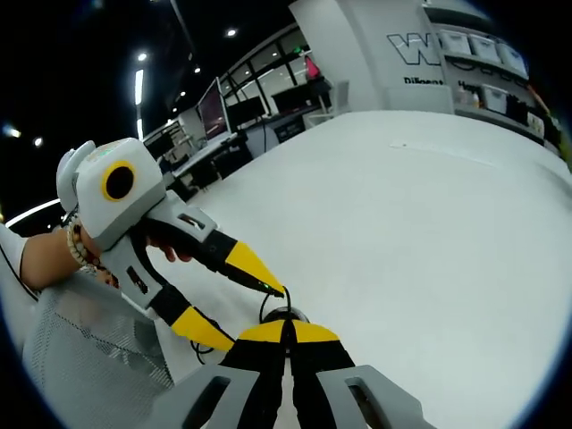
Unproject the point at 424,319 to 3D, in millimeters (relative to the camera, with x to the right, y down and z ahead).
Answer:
(111, 76, 110)

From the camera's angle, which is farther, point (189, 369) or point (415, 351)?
point (189, 369)

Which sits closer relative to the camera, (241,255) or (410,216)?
(241,255)

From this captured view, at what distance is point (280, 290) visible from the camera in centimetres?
12.7

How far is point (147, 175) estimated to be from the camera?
4.12 inches

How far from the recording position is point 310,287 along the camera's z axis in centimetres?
17.9

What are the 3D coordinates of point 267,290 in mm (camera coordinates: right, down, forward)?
(-15, 45, 127)

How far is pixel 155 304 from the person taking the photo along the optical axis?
0.306 ft

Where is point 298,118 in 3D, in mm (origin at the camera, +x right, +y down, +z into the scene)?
(109, -1221, 1894)

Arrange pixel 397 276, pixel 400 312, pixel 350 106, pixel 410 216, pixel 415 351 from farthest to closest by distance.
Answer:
pixel 350 106 → pixel 410 216 → pixel 397 276 → pixel 400 312 → pixel 415 351

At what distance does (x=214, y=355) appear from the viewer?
0.480 ft

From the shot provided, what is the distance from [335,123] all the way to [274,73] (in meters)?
3.231

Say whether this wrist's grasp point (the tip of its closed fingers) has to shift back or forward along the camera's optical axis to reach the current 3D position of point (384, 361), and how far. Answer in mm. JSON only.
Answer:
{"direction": "back", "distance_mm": 25}

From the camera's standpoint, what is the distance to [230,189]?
479 millimetres

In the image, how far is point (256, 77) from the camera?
2.970 metres

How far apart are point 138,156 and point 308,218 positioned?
220 millimetres

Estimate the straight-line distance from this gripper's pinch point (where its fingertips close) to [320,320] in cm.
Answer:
3.9

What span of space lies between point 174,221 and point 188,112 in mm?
5694

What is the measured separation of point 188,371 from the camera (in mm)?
134

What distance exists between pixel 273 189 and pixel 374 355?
33.5cm

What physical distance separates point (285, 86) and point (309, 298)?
3751 millimetres

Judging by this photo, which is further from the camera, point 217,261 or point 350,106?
point 350,106

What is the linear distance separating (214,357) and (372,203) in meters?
0.268

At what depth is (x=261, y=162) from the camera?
574 mm

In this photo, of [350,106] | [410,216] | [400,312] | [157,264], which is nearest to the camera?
[400,312]

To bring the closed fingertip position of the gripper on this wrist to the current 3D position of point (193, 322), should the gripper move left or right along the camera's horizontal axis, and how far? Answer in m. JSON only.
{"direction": "left", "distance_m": 0.063}

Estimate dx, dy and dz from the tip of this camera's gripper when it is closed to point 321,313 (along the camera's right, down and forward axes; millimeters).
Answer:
(25, 16, 28)
